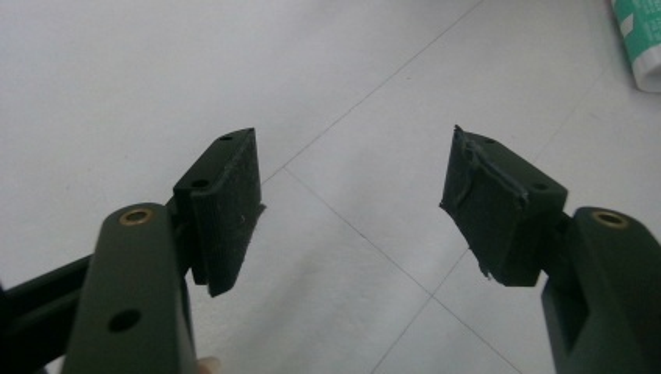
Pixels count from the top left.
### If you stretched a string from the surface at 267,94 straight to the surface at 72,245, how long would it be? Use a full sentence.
A string stretched from the surface at 267,94 to the surface at 72,245 would measure 4.8 inches.

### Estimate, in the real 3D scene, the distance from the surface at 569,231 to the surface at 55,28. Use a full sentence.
distance from the surface at 569,231 to the surface at 55,28 is roughly 11.8 inches

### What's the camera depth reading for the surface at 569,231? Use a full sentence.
From the viewpoint of this photo, the surface at 569,231 is 2.9 inches away.

